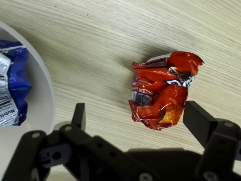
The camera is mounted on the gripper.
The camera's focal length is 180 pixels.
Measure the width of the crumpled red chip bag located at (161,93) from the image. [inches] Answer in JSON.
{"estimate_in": 3.0}

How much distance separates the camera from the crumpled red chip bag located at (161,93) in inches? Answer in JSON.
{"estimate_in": 10.0}

